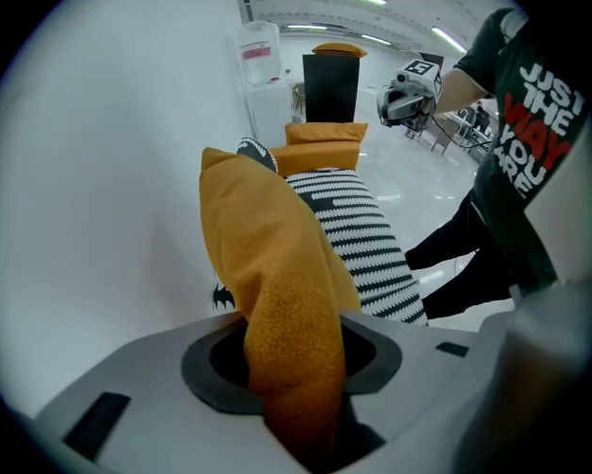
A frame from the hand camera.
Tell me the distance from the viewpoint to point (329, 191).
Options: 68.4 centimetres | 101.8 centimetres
68.4 centimetres
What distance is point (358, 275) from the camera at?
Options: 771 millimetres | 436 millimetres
436 millimetres
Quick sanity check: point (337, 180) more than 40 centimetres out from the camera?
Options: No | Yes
Yes
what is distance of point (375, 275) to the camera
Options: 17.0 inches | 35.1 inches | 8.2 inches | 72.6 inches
17.0 inches
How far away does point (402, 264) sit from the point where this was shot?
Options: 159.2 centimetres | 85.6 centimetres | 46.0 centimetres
46.0 centimetres
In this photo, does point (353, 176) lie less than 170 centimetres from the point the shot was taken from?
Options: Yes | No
Yes
